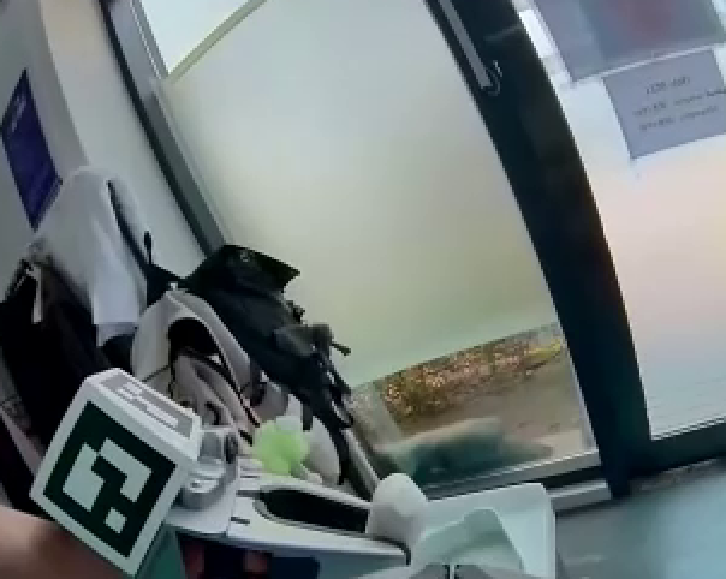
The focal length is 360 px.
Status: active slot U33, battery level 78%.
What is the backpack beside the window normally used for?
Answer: Carrying personal belongings
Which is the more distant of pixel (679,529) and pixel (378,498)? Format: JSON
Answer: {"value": "pixel (679,529)"}
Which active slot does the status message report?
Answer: U33
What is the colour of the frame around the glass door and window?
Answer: Black
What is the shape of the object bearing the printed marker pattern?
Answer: The object is shaped like a cube.
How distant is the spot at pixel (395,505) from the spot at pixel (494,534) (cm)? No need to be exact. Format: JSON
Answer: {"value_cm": 10}
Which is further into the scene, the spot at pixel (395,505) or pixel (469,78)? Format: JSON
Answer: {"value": "pixel (469,78)"}
